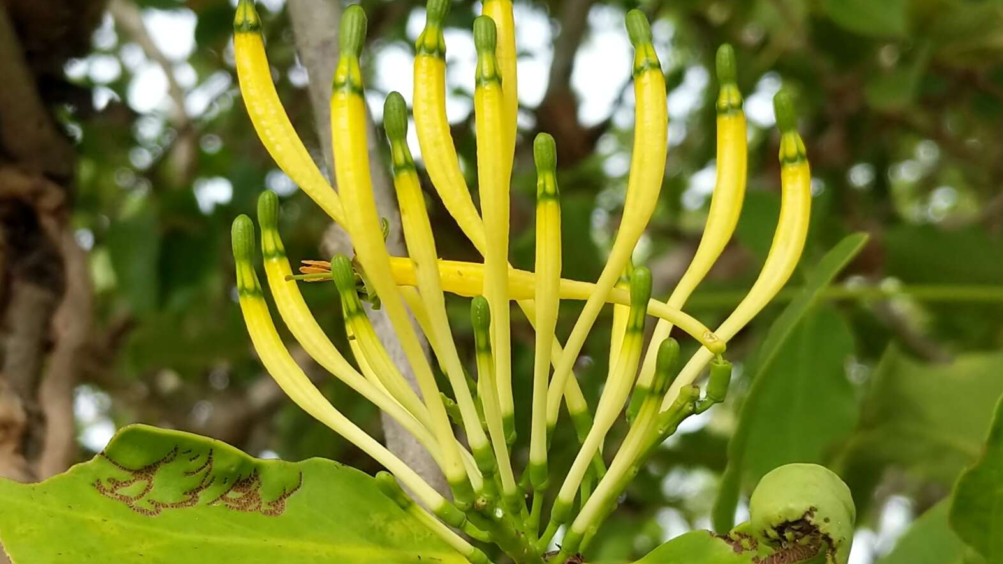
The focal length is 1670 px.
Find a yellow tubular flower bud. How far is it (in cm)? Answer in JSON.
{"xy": [373, 233], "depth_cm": 16.0}
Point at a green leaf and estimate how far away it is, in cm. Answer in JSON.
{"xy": [221, 535], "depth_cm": 16.6}
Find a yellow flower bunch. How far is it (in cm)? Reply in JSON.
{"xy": [494, 285], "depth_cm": 16.4}
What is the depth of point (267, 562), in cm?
16.5
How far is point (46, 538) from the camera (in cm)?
16.1
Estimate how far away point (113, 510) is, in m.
0.166
